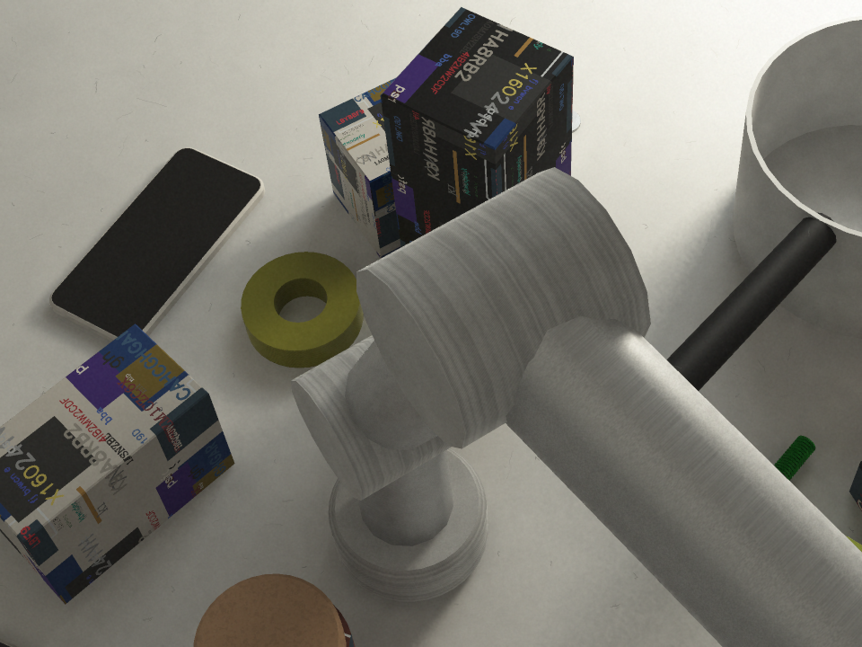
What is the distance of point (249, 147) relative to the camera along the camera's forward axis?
3.143ft

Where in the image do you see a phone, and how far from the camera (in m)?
[157,245], 0.907 m

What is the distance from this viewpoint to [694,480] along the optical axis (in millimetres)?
421

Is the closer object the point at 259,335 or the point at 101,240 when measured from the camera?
the point at 259,335

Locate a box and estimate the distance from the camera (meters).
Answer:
(105, 461), 0.743 meters

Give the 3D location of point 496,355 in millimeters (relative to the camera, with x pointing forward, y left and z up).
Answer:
(429, -19, -9)

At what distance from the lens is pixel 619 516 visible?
1.419ft

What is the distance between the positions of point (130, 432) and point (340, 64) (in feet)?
1.148

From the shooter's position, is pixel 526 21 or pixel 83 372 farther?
pixel 526 21

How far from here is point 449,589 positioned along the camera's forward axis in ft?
2.521

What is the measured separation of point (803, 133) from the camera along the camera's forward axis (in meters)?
0.928

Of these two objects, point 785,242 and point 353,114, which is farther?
point 353,114

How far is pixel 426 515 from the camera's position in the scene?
73.0cm

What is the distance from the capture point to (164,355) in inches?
30.57

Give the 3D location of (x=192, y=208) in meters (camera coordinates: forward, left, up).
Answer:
(0.922, 0.151, 0.072)

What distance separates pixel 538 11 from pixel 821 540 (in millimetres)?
654

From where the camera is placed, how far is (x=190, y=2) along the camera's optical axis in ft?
3.406

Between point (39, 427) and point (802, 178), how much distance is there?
48.3cm

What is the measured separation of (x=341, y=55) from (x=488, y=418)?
605mm
